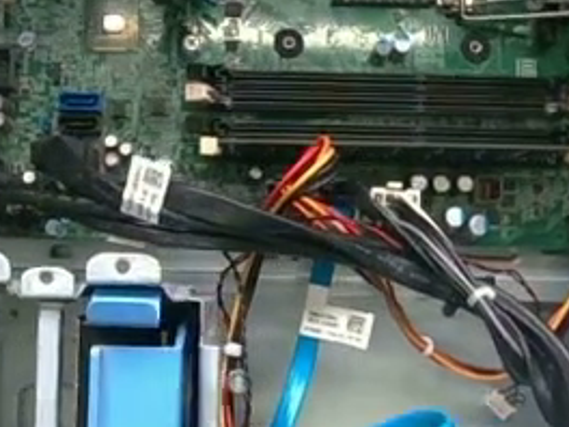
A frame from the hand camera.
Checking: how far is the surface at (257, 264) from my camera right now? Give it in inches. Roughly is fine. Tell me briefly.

Its depth is about 11 in.

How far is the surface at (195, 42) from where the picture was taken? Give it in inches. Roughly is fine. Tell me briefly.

Its depth is about 14 in.

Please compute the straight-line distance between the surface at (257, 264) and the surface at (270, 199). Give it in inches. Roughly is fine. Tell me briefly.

Straight line: 1 in.

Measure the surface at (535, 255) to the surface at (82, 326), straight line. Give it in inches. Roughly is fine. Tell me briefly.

Around 8 in, point to point.

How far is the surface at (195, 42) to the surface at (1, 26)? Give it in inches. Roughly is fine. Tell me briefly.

approx 3 in

